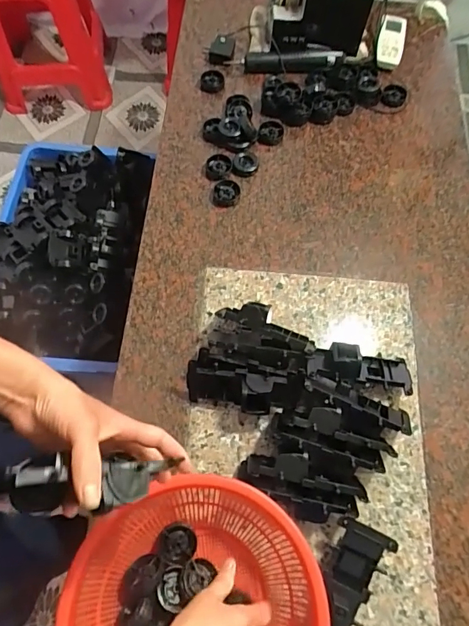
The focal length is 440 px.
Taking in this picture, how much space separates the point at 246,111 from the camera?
842mm

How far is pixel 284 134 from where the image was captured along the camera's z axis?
0.842m

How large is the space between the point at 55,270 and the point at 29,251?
0.210ft

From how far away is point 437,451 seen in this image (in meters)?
0.619

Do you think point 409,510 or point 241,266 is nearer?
point 409,510

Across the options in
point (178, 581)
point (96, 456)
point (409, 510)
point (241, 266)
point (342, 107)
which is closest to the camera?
point (96, 456)

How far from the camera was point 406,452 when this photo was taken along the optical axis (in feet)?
2.020

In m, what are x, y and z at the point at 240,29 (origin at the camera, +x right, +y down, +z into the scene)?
(0.013, -0.622, 0.966)

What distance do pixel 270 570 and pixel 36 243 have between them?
769 millimetres

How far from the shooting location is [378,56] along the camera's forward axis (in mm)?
924

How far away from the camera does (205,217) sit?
76.2cm

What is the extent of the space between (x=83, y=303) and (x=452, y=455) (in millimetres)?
731

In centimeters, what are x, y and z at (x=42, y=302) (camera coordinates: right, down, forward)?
(-40.2, -2.2, 92.2)

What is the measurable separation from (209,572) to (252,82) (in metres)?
0.908

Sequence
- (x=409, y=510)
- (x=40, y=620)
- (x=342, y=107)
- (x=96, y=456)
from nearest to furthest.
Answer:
(x=96, y=456)
(x=409, y=510)
(x=342, y=107)
(x=40, y=620)

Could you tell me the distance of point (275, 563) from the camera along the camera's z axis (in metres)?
0.543

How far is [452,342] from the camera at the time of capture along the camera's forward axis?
691mm

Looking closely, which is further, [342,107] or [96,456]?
[342,107]

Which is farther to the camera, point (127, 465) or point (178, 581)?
point (178, 581)

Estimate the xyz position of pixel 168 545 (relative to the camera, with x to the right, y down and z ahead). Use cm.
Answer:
(-8.1, 28.6, 54.3)

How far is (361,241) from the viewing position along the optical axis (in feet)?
2.493

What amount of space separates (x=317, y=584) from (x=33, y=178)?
1074mm

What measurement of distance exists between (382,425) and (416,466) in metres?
0.089
